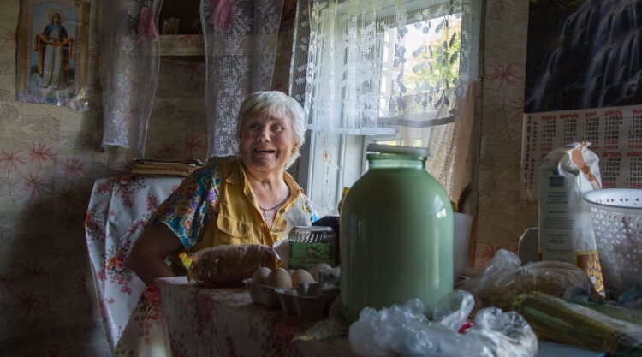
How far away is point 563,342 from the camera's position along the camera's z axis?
0.56 meters

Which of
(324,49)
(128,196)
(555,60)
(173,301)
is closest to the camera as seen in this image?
(173,301)

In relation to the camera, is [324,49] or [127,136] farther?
[127,136]

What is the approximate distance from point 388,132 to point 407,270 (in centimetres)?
153

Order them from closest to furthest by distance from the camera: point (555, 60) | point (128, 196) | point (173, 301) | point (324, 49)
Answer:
point (173, 301) → point (555, 60) → point (324, 49) → point (128, 196)

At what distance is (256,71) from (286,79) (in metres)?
0.23

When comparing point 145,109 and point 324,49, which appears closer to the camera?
point 324,49

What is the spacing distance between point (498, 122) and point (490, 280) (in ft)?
3.23

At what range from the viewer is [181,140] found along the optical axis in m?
2.99

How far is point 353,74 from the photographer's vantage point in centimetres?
186

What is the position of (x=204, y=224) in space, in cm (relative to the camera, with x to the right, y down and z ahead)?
(-37, 15, 158)

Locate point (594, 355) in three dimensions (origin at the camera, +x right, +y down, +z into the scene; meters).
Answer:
(0.29, 0.18, 0.52)

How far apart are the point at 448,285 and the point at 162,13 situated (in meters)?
2.89

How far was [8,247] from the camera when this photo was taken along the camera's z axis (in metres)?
2.61

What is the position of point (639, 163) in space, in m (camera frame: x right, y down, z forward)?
(0.79, -0.04, 1.24)

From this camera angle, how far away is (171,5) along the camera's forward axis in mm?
3010

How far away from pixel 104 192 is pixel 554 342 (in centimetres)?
226

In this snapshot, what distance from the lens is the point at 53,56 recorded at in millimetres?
2678

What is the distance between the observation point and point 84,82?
2.75m

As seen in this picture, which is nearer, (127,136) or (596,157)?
(596,157)

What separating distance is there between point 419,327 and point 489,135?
1.27 metres

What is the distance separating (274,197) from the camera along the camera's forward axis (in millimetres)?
1795

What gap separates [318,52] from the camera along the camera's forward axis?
2.04 m
